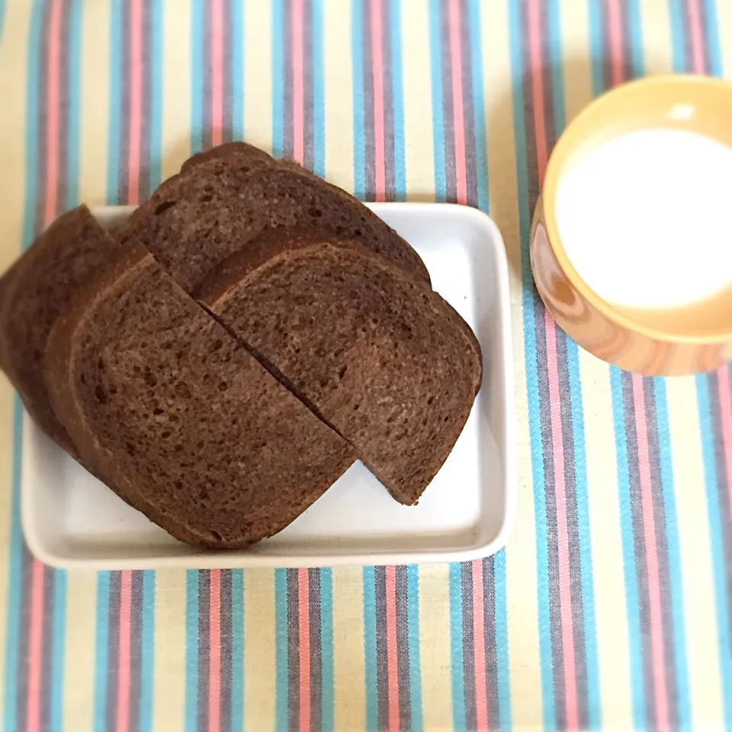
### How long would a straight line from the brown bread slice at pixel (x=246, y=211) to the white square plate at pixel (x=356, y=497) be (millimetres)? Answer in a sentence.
The distance of the brown bread slice at pixel (x=246, y=211) from the white square plate at pixel (x=356, y=497) is about 130 mm.

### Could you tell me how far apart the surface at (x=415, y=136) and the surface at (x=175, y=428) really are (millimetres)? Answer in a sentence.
The distance of the surface at (x=415, y=136) from the surface at (x=175, y=428) is about 176 mm.

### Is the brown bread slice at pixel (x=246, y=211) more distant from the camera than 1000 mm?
nope

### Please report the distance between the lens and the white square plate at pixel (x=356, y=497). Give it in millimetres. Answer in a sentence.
As far as I can tell, the white square plate at pixel (x=356, y=497) is 519 mm from the camera.

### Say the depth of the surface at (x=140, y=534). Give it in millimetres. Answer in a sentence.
The distance from the camera to the surface at (x=140, y=534) is 512 mm.

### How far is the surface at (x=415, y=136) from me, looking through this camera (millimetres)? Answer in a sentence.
From the viewpoint of this photo, the surface at (x=415, y=136) is 551 mm away.

